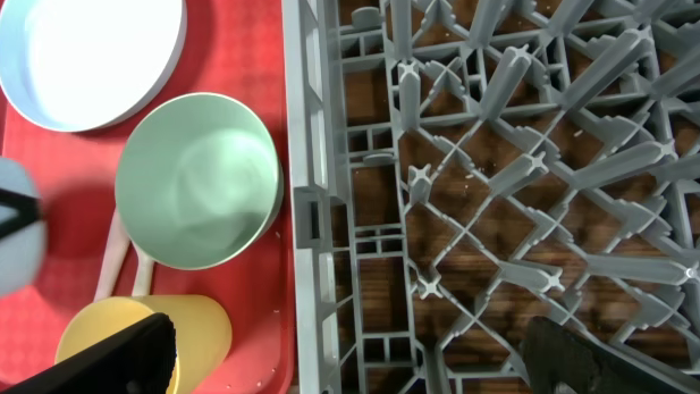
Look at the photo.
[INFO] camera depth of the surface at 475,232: 9.9 inches
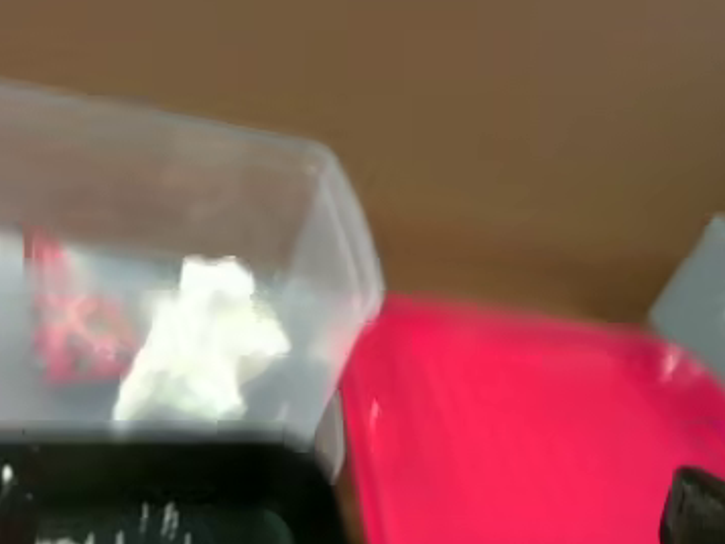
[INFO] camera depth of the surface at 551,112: 24.6 inches
